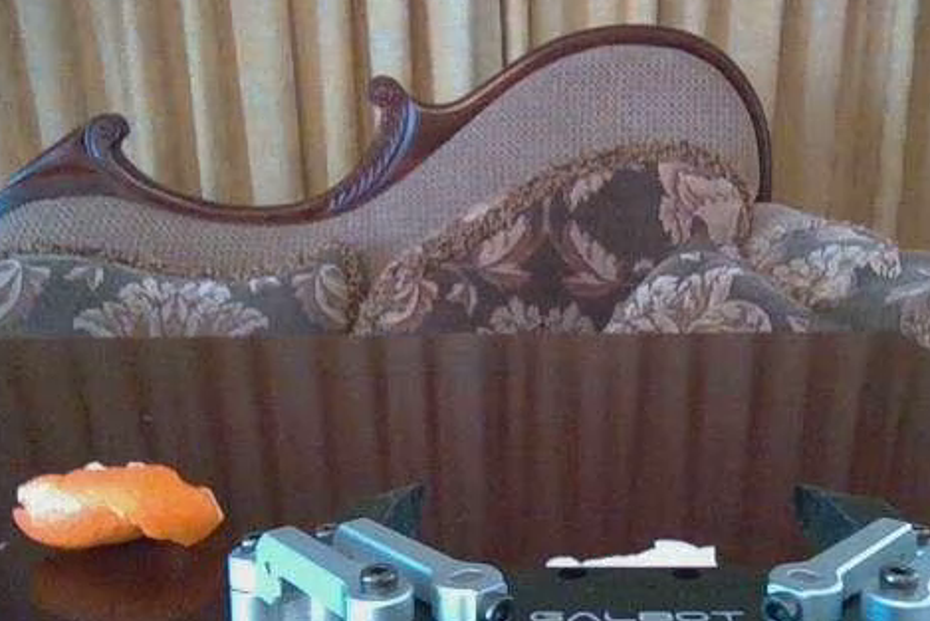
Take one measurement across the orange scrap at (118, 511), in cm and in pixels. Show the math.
Physical size ≈ 2.6 cm
Edge pixels: (118, 467), (118, 544)
Size in the image = 544 − 467 = 77 px
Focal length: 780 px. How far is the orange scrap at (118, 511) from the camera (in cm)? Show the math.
Distance from the camera = focal length × physical size / size in the image = 780 × 2.6 / 77 = 26.3 cm
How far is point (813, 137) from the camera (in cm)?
219.4
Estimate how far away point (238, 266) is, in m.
1.51
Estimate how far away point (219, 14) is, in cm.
197.9
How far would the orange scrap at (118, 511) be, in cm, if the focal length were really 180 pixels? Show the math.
Distance from the camera = focal length × physical size / size in the image = 180 × 2.6 / 77 = 6.1 cm
